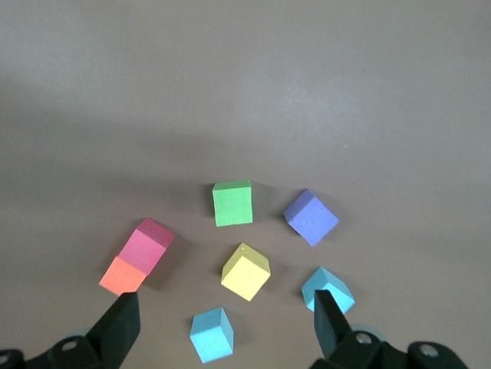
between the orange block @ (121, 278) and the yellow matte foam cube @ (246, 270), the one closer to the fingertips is the yellow matte foam cube.
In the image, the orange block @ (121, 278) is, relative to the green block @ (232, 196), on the left.
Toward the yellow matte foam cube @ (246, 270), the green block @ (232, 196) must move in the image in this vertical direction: down.
